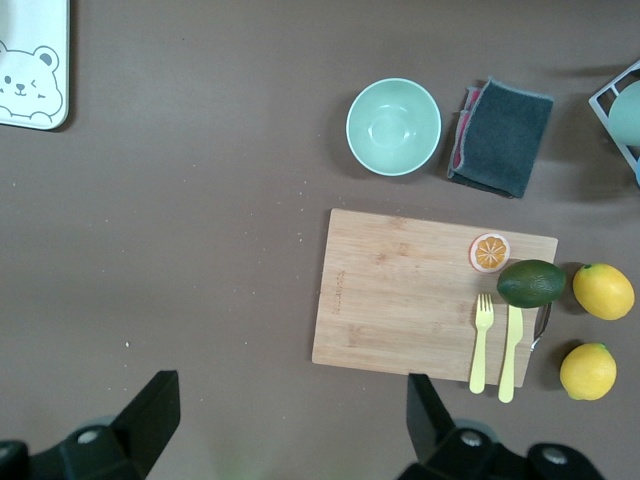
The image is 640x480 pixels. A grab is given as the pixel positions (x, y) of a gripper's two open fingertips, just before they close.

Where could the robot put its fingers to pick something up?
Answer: [[554, 366], [615, 360]]

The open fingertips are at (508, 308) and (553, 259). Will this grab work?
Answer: Yes

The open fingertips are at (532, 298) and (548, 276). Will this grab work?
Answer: No

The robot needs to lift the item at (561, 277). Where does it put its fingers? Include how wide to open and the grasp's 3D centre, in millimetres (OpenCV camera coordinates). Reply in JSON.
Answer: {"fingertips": [[504, 306], [549, 257]], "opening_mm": 89, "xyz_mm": [281, 56, 529]}

